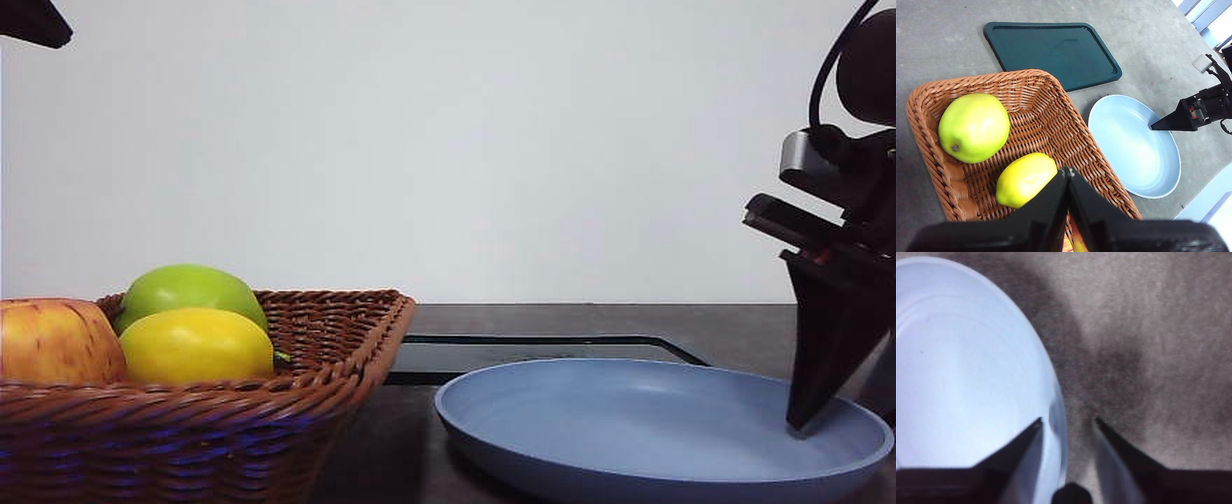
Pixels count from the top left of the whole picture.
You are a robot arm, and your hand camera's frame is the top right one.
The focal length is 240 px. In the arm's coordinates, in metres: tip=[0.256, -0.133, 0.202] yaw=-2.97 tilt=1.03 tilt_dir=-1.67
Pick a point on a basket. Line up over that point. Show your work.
Basket: pixel (1069, 136)
Spot straight below the gripper: (1000, 237)
Gap right in the picture ~ 0.070 m
Gap up in the picture ~ 0.131 m
Picture right, in the arm's axes = (cos(yaw), sin(yaw)) = (cos(-2.97), sin(-2.97)) = (-0.985, -0.171)
Picture up, in the arm's axes = (-sin(yaw), cos(yaw)) = (0.171, -0.985)
Move = gap right * picture right + gap up * picture up = 0.070 * (-0.985, -0.171) + 0.131 * (0.171, -0.985) = (-0.047, -0.141) m
New position = tip + move = (0.256, -0.133) + (-0.047, -0.141) = (0.209, -0.274) m
Length of the move = sqrt((-0.047)**2 + (-0.141)**2) = 0.149 m
Lined up to begin with (within 0.02 m)? 0.149 >= 0.02, so no
